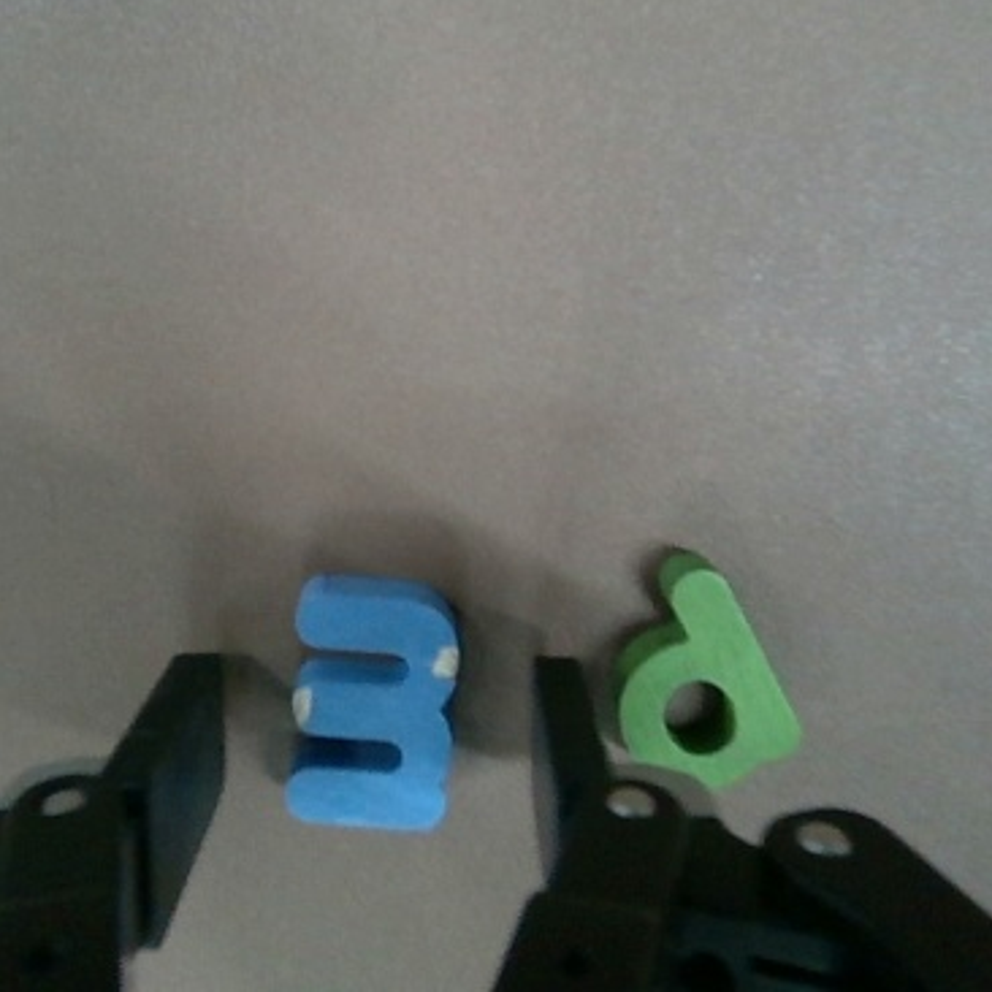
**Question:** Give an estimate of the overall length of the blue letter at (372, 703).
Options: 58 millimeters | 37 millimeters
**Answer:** 37 millimeters

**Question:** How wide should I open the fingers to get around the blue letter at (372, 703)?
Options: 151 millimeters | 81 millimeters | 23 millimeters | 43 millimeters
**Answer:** 23 millimeters

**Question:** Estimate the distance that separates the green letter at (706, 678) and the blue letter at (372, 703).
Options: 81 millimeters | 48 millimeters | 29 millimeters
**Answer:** 48 millimeters

